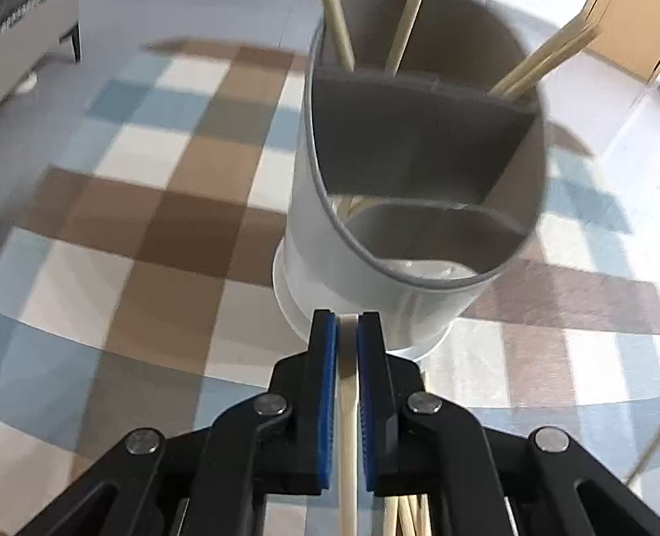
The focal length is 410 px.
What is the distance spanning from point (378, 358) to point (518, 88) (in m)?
0.144

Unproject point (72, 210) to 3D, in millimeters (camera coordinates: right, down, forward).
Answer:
(-185, -36, 249)

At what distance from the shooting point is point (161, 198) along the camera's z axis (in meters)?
0.272

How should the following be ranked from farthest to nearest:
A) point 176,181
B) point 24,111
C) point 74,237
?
point 24,111 > point 176,181 > point 74,237

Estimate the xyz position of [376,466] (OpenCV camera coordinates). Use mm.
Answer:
(8, 37, 68)

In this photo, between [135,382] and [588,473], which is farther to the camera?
[135,382]

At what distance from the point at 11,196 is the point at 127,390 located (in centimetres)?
67.9

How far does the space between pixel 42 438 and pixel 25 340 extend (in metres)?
0.061

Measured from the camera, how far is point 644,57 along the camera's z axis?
196.7cm

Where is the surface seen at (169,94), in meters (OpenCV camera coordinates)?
(-0.152, -0.158, 0.337)

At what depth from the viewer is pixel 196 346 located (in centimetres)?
22.2

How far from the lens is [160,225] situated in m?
0.261

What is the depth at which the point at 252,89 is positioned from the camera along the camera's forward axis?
1.193 ft

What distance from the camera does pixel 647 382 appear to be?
10.55 inches

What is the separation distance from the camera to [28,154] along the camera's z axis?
0.668 m

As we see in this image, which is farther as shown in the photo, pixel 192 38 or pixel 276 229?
pixel 192 38

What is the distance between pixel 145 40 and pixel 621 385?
1307 millimetres

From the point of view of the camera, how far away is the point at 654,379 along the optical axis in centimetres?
27.1

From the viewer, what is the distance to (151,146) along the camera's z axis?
29.7 cm

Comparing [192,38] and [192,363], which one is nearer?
[192,363]

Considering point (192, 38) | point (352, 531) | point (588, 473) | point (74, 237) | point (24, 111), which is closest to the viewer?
point (588, 473)

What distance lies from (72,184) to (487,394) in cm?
32.8

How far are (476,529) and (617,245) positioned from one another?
0.422m
